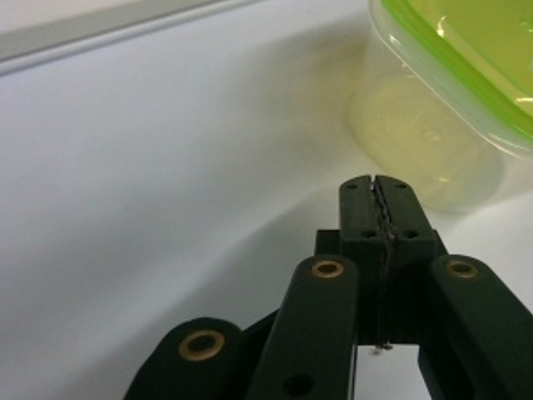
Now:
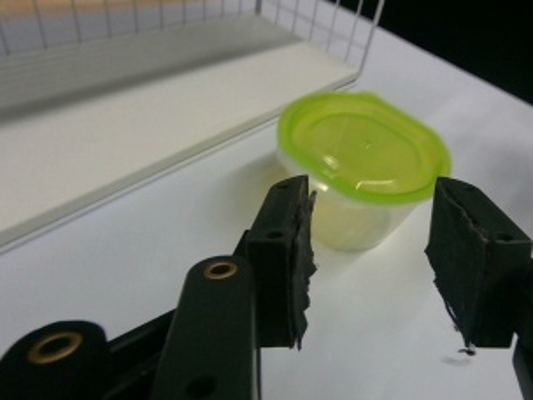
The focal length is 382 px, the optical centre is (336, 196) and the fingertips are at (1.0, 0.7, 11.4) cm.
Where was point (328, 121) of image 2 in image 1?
out of view
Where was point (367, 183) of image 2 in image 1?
[523, 98]
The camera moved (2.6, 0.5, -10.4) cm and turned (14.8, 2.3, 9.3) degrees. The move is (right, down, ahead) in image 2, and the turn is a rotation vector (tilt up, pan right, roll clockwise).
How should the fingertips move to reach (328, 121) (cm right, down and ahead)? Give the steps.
Same point in image 1: out of view, so can't triangulate
Estimated depth ≈ 24.2 cm
Right of the camera = (x − centre x) × depth / focal length = (328 − 336) × 24.2 / 382 = -0.5 cm
Down from the camera = (y − centre y) × depth / focal length = (121 − 196) × 24.2 / 382 = -4.8 cm
Offset = (right, down, depth) − fingertips = (-0.5, -4.8, 24.2) − (1.0, 0.7, 11.4) = (-1.5, -5.5, 12.8) cm
If I closed now, would that point be between the fingertips? no
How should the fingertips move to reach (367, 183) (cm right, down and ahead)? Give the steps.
Same point in image 1: (523, 98)
Lens distortion: small
Without the rotation = (523, 98) rotated by (-14.8, -2.3, -9.3) degrees = (488, 173)
Parallax in x = 488 − 367 = 121 px
Pixels from centre = 488 − 336 = 152 px
Depth = (focal length × move right − pixels from centre × move ahead) / parallax = (382 × 2.6 − 152 × (-10.4)) / 121 = (993.2 − (-1580.8)) / 121 = 2574 / 121 = 21.3 cm
Right of the camera = (x − centre x) × depth / focal length = (367 − 336) × 21.3 / 382 = 1.7 cm
Down from the camera = (y − centre y) × depth / focal length = (183 − 196) × 21.3 / 382 = -0.7 cm
Offset = (right, down, depth) − fingertips = (1.7, -0.7, 21.3) − (1.0, 0.7, 11.4) = (0.7, -1.4, 9.9) cm
If I closed now, would that point be between the fingertips? no
